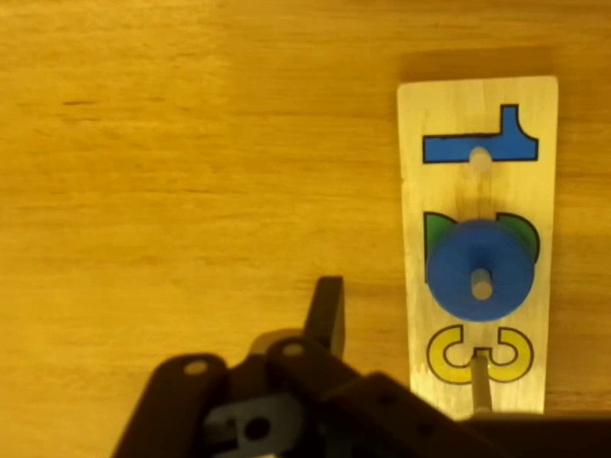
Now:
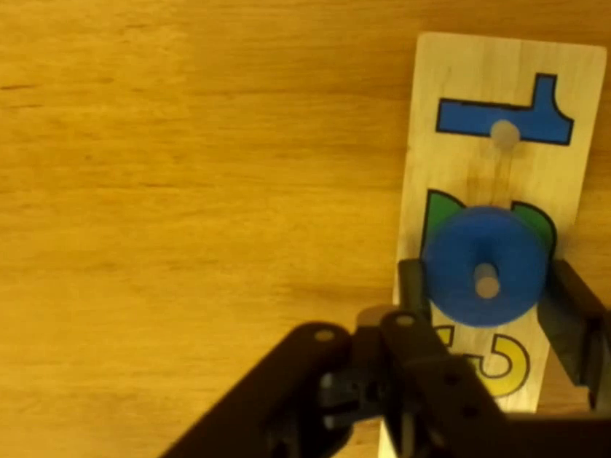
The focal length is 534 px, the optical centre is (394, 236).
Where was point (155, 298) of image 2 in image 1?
[191, 289]
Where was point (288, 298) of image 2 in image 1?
[308, 293]
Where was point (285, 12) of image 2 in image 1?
[315, 47]
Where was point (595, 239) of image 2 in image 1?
[577, 248]
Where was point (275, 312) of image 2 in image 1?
[296, 305]
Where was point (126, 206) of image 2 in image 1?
[169, 208]
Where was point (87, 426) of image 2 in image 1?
[124, 401]
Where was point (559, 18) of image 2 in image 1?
[551, 60]
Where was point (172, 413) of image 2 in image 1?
hidden
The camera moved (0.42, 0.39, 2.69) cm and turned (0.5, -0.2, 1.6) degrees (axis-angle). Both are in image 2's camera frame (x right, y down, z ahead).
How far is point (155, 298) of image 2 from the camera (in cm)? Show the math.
In image 1: (191, 289)
Lens distortion: small
With the camera's turn undone = (191, 289) rotated by (-0.5, 0.2, -1.6) degrees = (195, 299)
Parallax in x = 195 - 155 = 40 px
Pixels from centre = 195 - 394 = -199 px
Depth = (focal length * move right - pixels from centre * move ahead) / parallax = (534 * 0.42 - (-199) * 2.69) / 40 = (224.28 - (-535.31)) / 40 = 759.59 / 40 = 19.0 cm
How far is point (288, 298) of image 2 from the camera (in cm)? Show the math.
In image 1: (308, 293)
Lens distortion: small
With the camera's turn undone = (308, 293) rotated by (-0.5, 0.2, -1.6) degrees = (312, 300)
Parallax in x = 312 - 288 = 24 px
Pixels from centre = 312 - 394 = -82 px
Depth = (focal length * move right - pixels from centre * move ahead) / parallax = (534 * 0.42 - (-82) * 2.69) / 24 = (224.28 - (-220.58)) / 24 = 444.86 / 24 = 18.5 cm
